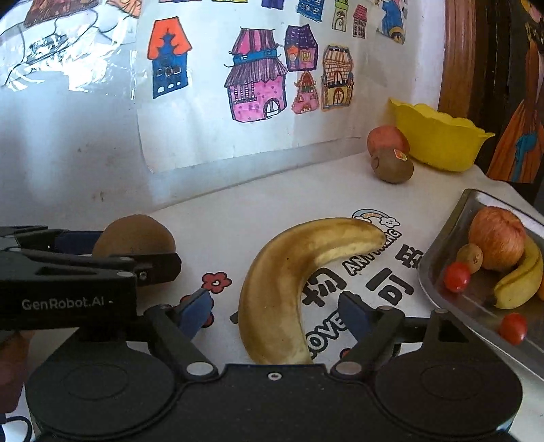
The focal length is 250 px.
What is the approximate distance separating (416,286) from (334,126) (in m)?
0.27

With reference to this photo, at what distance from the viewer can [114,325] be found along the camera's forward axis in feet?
0.24

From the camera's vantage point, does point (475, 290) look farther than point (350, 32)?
No

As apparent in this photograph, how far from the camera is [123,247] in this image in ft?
0.46

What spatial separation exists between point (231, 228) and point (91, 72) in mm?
200

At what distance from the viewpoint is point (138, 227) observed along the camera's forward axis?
6.11 inches

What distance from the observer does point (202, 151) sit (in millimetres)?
242

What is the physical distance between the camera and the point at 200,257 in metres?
0.20

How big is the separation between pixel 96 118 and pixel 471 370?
28.2 cm

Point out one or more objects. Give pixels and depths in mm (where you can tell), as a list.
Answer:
- small banana [520,282]
- small kiwi [471,257]: 175 mm
- apple [498,238]
- large yellow banana [289,279]: 137 mm
- yellow bowl [439,143]: 346 mm
- metal tray [442,235]: 213 mm

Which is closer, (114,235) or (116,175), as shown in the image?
(114,235)

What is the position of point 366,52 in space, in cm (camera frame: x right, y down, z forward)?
(15.3, -30.2, 32.5)

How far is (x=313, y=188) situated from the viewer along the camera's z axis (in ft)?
1.00

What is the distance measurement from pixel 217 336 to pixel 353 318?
0.08 m

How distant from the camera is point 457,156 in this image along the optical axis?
0.35m

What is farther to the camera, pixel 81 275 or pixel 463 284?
pixel 463 284

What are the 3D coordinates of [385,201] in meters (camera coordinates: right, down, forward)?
(0.134, -0.039, 0.287)

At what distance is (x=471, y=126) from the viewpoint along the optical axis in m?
0.39
